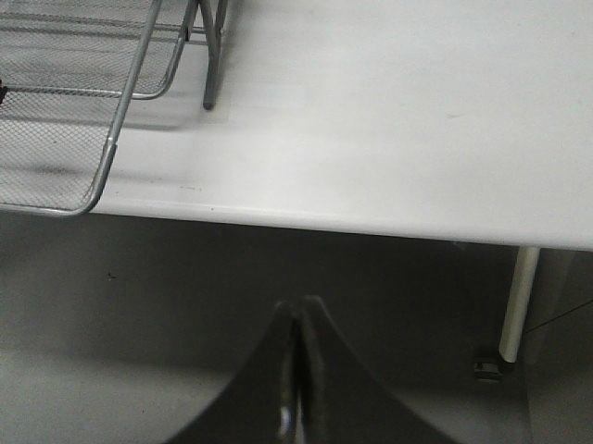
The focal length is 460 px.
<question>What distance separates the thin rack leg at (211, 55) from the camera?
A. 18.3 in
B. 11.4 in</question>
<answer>A</answer>
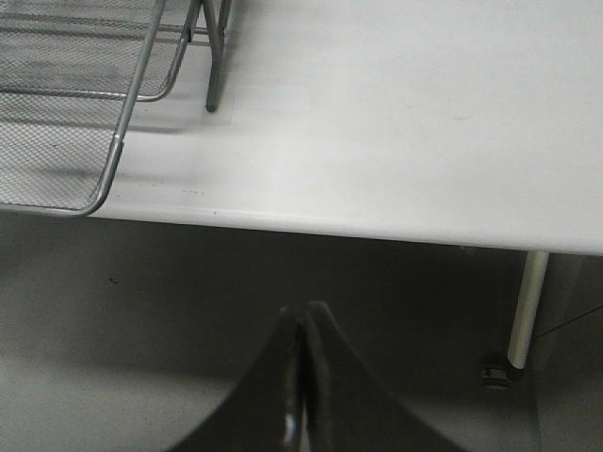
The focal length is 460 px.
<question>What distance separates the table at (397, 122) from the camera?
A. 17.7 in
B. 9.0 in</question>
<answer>A</answer>
